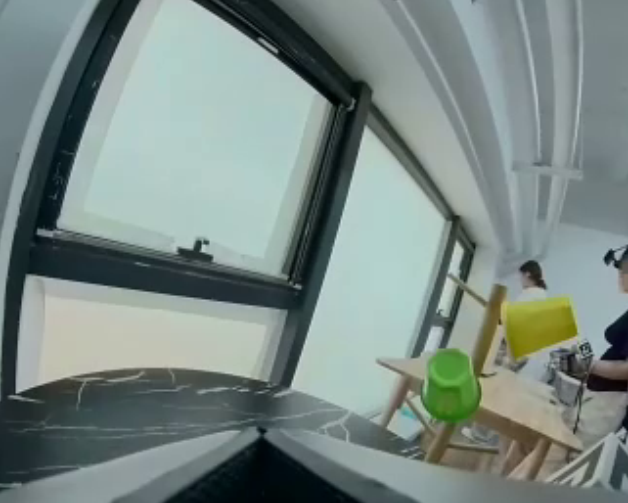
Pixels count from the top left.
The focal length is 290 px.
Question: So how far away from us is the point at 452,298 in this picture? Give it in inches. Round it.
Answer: About 122 inches.

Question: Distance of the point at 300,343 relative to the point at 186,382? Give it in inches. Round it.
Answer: approx 25 inches

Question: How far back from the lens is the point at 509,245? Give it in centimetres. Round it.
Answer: Around 343 centimetres.

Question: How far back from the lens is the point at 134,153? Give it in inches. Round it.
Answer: The point at 134,153 sits about 26 inches away.

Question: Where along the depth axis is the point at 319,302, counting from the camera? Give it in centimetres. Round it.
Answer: 129 centimetres, roughly.

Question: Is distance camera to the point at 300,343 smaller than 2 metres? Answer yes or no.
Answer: yes

